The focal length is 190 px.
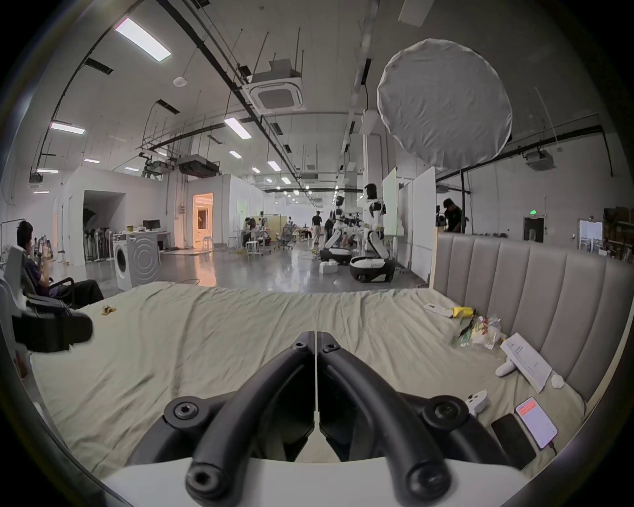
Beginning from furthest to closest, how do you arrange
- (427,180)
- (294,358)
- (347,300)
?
(427,180), (347,300), (294,358)

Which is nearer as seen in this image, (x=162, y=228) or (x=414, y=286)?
(x=414, y=286)

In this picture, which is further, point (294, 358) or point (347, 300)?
point (347, 300)

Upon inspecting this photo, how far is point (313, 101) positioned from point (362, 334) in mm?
6496

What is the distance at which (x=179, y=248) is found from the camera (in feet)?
20.057

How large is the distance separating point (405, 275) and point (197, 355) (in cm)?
332.6

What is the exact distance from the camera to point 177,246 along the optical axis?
603.9 centimetres

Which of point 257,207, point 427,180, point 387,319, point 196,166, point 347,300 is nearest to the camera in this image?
point 387,319

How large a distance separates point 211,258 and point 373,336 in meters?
5.464

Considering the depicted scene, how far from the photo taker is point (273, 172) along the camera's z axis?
735.4 cm

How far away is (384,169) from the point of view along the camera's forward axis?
18.400 ft

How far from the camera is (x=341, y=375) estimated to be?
6.9cm

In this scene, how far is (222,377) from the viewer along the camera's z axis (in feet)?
1.185

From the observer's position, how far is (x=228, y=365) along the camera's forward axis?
16.15 inches

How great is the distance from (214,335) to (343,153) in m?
7.742

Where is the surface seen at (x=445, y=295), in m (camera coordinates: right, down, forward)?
(0.707, 0.231, 0.858)

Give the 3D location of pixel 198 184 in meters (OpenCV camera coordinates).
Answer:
(-4.873, -2.847, 6.346)

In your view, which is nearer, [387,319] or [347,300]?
[387,319]

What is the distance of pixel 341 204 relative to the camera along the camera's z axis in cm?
410.1

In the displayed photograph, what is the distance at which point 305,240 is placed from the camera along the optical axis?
22.936ft

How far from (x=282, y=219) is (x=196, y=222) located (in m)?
3.551

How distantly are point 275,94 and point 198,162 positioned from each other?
4600mm

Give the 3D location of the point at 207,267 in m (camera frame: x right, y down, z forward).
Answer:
(-2.628, 0.319, 3.982)
